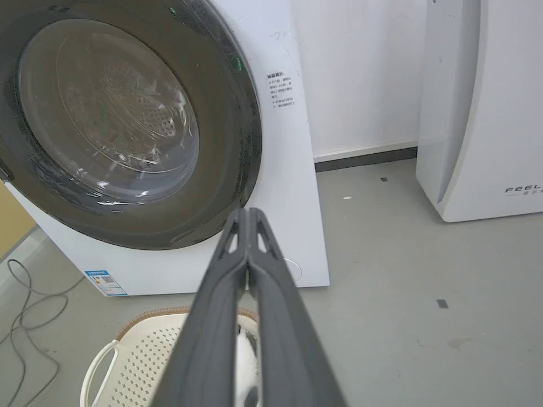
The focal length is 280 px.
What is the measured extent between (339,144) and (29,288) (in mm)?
1194

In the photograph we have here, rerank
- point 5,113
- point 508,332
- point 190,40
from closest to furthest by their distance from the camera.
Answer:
point 190,40 < point 5,113 < point 508,332

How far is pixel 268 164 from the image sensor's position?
443 mm

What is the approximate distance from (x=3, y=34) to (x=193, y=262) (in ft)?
1.628

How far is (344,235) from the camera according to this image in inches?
31.11

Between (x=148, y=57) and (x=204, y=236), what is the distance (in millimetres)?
294

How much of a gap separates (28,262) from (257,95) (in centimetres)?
121.1

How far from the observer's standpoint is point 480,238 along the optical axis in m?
0.694

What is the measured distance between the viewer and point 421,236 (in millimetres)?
737

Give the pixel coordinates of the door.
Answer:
[102, 121]

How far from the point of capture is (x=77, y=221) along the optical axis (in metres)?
0.505

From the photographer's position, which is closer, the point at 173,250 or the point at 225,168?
the point at 225,168

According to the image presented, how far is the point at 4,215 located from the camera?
94.2 centimetres

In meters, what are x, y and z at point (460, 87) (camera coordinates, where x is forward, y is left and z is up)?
(0.555, -0.358, 0.221)

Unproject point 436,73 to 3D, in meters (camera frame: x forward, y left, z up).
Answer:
(0.616, -0.350, 0.276)

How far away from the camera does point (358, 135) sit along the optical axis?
959 millimetres

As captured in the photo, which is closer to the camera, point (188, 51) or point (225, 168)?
point (188, 51)

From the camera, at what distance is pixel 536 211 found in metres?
0.696
